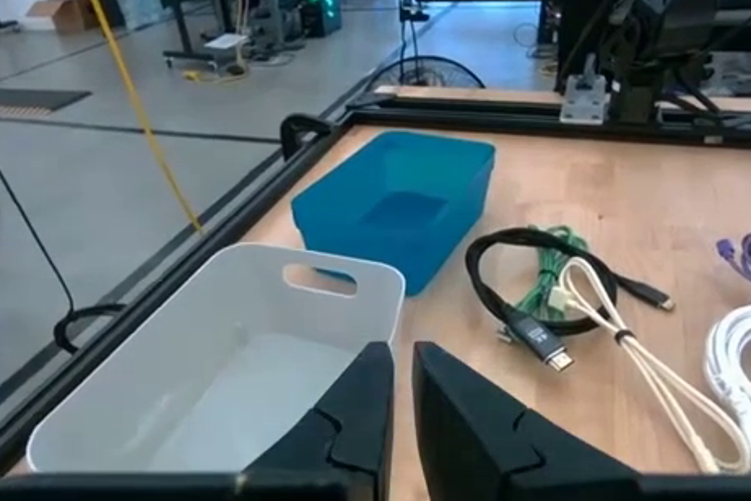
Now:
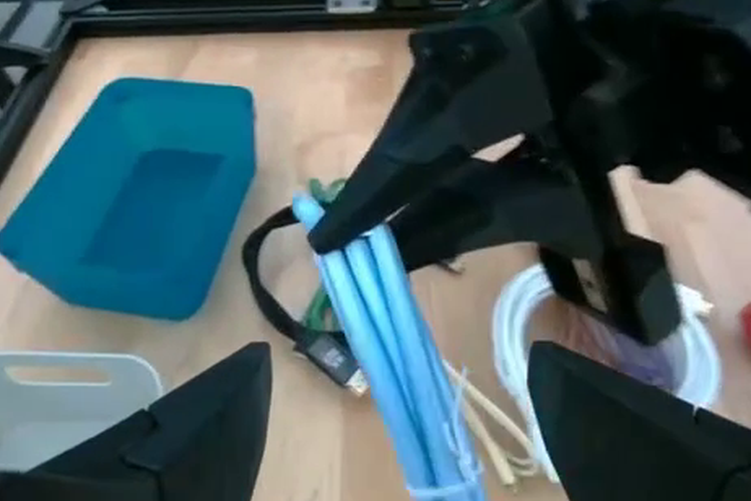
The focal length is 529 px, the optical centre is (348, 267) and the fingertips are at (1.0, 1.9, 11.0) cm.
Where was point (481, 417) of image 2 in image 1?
[681, 403]
